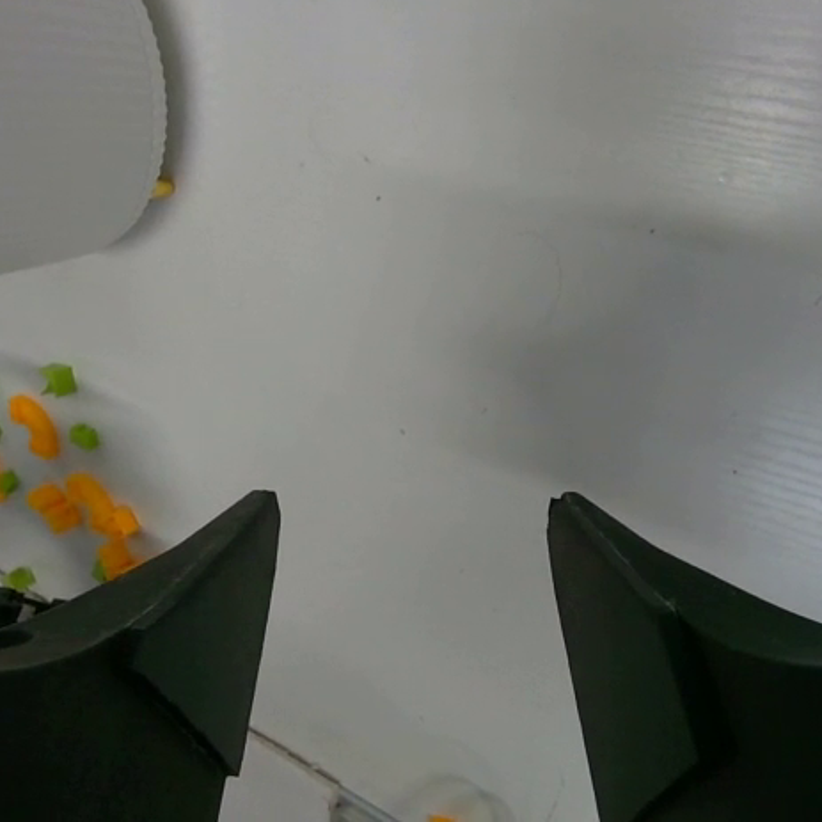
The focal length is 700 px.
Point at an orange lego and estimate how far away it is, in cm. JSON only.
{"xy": [27, 412], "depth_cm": 42.3}
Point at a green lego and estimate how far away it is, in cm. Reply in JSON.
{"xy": [59, 373], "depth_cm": 39.1}
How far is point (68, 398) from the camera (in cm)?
40.8
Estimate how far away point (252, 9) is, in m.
0.26
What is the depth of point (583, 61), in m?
0.21
